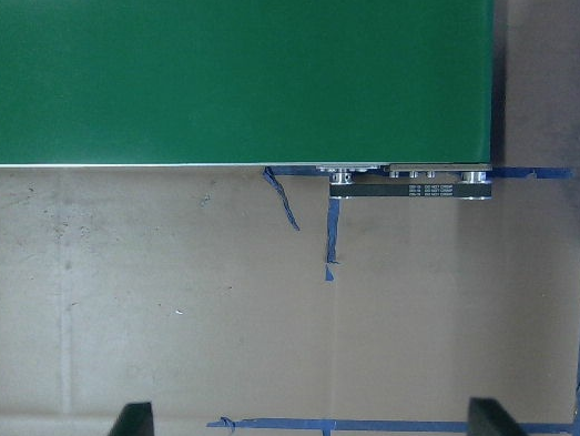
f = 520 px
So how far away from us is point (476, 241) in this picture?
Around 478 mm
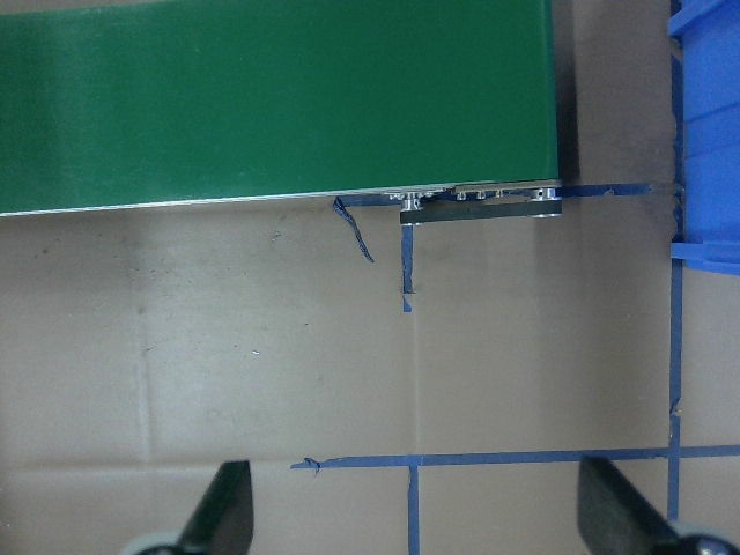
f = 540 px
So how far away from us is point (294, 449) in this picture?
Around 497 mm
